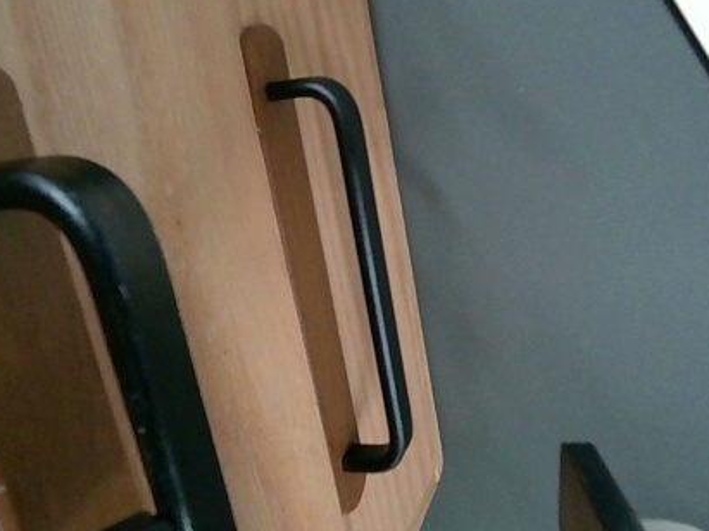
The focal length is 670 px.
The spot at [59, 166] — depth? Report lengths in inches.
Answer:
4.9 inches
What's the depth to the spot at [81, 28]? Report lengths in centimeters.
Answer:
16.4 centimeters
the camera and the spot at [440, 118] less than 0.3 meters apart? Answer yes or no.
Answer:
no
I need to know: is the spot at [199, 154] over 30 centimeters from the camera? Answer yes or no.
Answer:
no
